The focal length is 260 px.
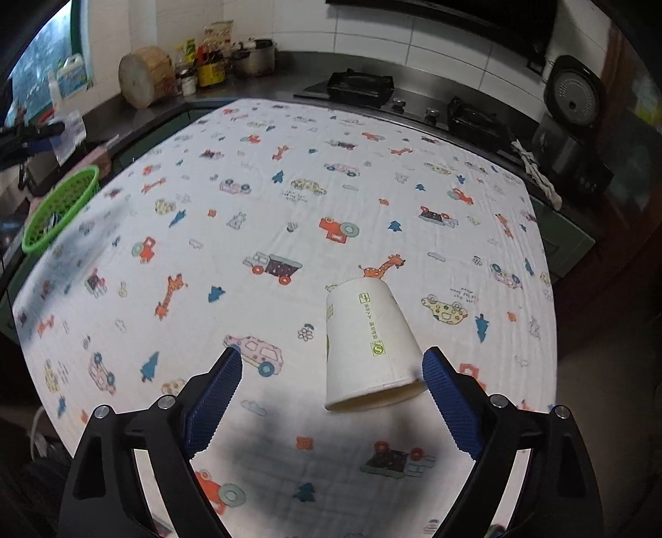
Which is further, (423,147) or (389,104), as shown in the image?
(389,104)

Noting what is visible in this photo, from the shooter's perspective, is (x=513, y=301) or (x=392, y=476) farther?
(x=513, y=301)

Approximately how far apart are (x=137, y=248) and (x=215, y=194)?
129mm

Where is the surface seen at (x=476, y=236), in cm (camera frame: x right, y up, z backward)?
(19.5, 6.0, -29.7)

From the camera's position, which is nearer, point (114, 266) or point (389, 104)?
point (114, 266)

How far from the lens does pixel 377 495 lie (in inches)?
5.49

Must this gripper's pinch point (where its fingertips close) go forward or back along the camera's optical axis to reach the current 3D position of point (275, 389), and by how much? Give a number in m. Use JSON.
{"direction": "forward", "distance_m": 0.055}

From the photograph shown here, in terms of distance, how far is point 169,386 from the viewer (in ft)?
0.568

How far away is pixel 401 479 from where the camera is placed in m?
0.147

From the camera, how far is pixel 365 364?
0.462ft

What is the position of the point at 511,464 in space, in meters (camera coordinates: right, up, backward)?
(0.048, -0.048, -0.041)

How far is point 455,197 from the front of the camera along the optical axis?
0.344 metres

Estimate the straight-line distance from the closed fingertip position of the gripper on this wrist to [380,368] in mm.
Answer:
31

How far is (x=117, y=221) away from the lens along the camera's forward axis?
0.278m

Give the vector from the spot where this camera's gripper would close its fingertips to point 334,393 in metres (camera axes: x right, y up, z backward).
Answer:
(0.002, -0.030, -0.013)

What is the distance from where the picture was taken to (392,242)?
10.89 inches

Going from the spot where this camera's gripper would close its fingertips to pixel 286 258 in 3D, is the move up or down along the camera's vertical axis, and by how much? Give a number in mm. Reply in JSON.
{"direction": "up", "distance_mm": 60}

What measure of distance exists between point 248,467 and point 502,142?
1.007m

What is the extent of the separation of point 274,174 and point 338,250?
6.63 inches

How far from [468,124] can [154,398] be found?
3.197ft

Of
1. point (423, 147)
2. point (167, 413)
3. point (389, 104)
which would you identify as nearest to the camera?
point (167, 413)

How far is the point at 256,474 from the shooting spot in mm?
144

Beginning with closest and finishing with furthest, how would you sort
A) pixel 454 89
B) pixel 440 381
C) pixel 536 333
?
pixel 440 381 < pixel 536 333 < pixel 454 89

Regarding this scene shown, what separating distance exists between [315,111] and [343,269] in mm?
471

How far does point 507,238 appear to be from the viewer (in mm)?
303

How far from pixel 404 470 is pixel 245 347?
0.165 meters

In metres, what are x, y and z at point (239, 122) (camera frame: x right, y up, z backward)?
(-0.201, 0.355, -0.461)
